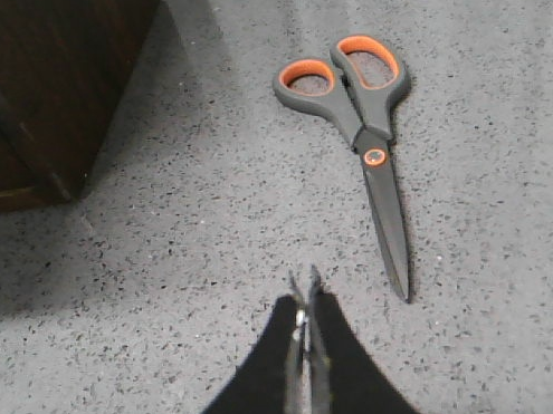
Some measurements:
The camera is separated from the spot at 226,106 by 14 in.
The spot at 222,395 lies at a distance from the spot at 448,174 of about 8 in.
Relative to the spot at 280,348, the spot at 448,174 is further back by 7 in.
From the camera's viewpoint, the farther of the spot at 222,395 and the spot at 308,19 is the spot at 308,19.
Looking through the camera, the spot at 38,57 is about 11 in away.
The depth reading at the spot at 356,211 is 10 in.
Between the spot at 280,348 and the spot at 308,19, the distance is 14 in.
